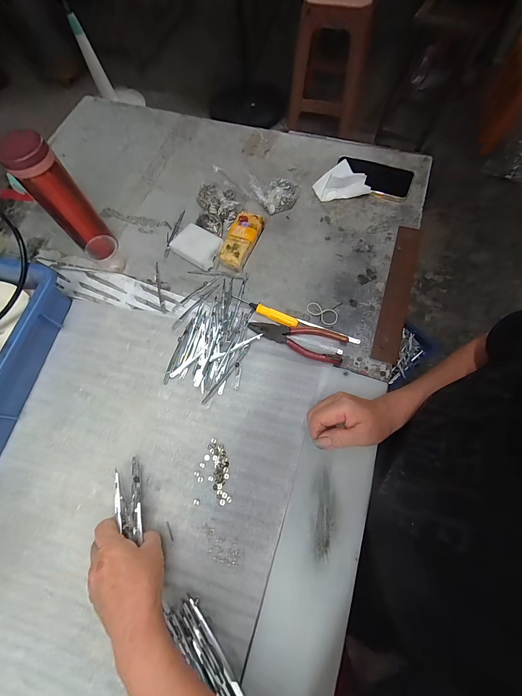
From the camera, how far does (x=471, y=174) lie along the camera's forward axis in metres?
1.141

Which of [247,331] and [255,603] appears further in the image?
[247,331]

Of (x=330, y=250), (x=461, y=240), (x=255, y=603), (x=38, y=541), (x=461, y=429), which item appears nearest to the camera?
(x=461, y=429)

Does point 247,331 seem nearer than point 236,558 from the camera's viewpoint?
No

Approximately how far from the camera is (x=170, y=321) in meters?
0.452

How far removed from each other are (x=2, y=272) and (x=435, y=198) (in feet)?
4.575

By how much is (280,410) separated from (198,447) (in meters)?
0.124

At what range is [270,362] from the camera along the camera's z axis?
415mm

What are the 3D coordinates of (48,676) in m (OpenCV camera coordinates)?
(-0.234, 0.361, 0.305)

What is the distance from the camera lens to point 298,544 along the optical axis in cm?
33.1

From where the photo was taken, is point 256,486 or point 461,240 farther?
point 461,240

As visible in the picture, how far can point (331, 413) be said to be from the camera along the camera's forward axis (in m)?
0.315

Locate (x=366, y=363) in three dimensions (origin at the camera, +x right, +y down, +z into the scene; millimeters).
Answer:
(156, 23, 408)

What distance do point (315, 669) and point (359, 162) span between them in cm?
73.0

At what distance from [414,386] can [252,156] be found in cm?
53.9

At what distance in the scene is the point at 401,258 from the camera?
460mm

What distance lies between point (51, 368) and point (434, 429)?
0.524 m

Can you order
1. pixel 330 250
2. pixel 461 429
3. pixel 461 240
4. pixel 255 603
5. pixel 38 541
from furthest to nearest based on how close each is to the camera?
pixel 461 240 > pixel 330 250 > pixel 38 541 > pixel 255 603 > pixel 461 429

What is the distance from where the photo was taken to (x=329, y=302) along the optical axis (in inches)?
17.67

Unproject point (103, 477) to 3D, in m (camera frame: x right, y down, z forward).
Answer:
(-0.213, 0.175, 0.376)

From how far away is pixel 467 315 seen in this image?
3.377ft

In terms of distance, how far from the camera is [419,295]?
1.075m

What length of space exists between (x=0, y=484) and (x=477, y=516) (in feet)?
1.769
